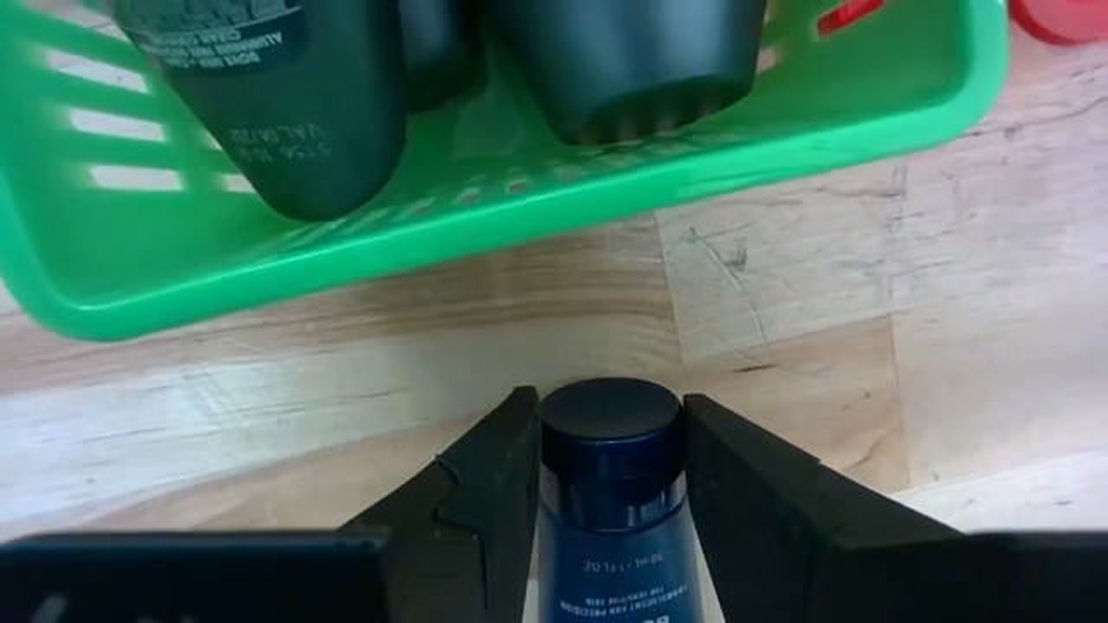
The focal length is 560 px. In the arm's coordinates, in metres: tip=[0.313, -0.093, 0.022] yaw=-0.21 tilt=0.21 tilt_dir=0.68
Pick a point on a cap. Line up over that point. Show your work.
Cap: pixel (570, 504)
Going straight down, the gripper lands at: (610, 414)
Offset right in the image ≈ -0.009 m
Offset up in the image ≈ -0.014 m
Image right, in the arm's axes = (cos(yaw), sin(yaw)) = (cos(-0.21), sin(-0.21)) = (0.978, -0.208)
Image up, in the arm's axes = (-sin(yaw), cos(yaw)) = (0.208, 0.978)
Move = offset right × image right + offset up × image up = -0.009 × (0.978, -0.208) + (-0.014) × (0.208, 0.978) = (-0.012, -0.012) m
Target = tip + move = (0.313, -0.093) + (-0.012, -0.012) = (0.301, -0.105) m
Length of the move = √((-0.012)² + (-0.012)²) = 0.017 m
Already lined up (within 0.02 m)? 0.017 < 0.02, so yes
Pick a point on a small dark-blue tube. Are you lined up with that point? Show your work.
Small dark-blue tube: pixel (606, 554)
Going straight down, the gripper lands at: (610, 414)
Offset right in the image ≈ -0.002 m
Offset up in the image ≈ -0.023 m
Image right, in the arm's axes = (cos(yaw), sin(yaw)) = (cos(-0.21), sin(-0.21)) = (0.978, -0.208)
Image up, in the arm's axes = (-sin(yaw), cos(yaw)) = (0.208, 0.978)
Move = offset right × image right + offset up × image up = -0.002 × (0.978, -0.208) + (-0.023) × (0.208, 0.978) = (-0.007, -0.022) m
Target = tip + move = (0.313, -0.093) + (-0.007, -0.022) = (0.306, -0.115) m
Length of the move = √((-0.007)² + (-0.022)²) = 0.023 m
Lined up (within 0.02 m)? 0.023 ≥ 0.02, so no
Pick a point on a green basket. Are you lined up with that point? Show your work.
Green basket: pixel (435, 244)
Going straight down, the gripper lands at: (610, 414)
Offset right in the image ≈ -0.029 m
Offset up in the image ≈ 0.036 m
Image right, in the arm's axes = (cos(yaw), sin(yaw)) = (cos(-0.21), sin(-0.21)) = (0.978, -0.208)
Image up, in the arm's axes = (-sin(yaw), cos(yaw)) = (0.208, 0.978)
Move = offset right × image right + offset up × image up = -0.029 × (0.978, -0.208) + 0.036 × (0.208, 0.978) = (-0.021, 0.041) m
Target = tip + move = (0.313, -0.093) + (-0.021, 0.041) = (0.292, -0.052) m
Length of the move = √((-0.021)² + 0.041²) = 0.046 m
Lined up (within 0.02 m)? 0.046 ≥ 0.02, so no
